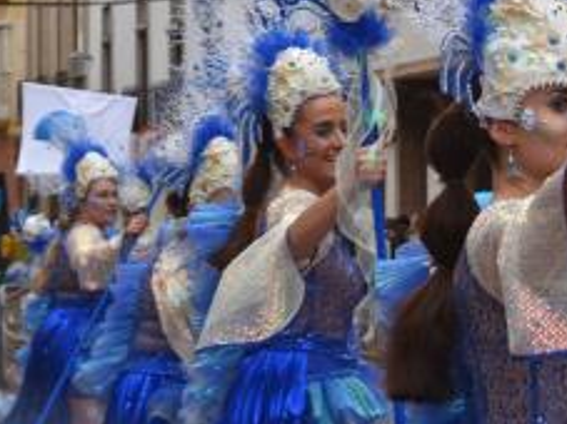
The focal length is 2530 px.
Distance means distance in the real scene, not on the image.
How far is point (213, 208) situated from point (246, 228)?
49cm

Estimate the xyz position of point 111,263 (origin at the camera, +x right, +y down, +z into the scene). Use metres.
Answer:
(-0.80, 0.24, 11.85)

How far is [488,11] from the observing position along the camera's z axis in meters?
6.05

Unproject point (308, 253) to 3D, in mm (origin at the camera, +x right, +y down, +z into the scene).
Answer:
(76, 125, 7685)

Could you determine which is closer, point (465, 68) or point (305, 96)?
point (465, 68)

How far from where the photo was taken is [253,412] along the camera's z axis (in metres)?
7.82

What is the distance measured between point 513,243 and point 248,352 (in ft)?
7.59

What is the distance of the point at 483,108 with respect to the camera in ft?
19.7

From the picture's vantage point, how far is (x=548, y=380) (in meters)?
5.79

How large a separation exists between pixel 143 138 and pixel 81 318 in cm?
138

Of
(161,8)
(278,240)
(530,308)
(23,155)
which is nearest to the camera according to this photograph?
(530,308)

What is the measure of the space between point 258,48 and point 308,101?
0.33 meters

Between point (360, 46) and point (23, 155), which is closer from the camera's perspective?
point (360, 46)

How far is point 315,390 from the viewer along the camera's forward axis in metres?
7.77

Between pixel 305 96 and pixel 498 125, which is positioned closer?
pixel 498 125

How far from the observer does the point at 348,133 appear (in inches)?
296

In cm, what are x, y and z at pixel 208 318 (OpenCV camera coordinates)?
(-23, 33, 799)

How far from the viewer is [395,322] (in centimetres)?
616

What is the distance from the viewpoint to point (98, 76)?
173 feet

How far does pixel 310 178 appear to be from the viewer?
8.08m

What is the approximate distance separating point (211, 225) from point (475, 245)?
2.77 metres

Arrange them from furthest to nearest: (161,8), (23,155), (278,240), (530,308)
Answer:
(161,8)
(23,155)
(278,240)
(530,308)

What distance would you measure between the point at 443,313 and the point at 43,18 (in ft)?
176
